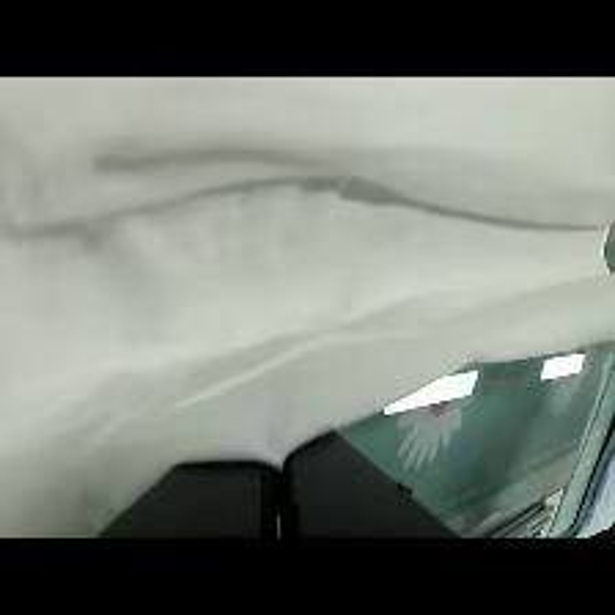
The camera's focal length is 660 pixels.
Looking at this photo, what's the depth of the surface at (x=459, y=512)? 605 mm
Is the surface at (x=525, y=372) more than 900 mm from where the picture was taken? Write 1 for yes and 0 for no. 0
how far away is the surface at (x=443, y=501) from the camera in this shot 566 mm
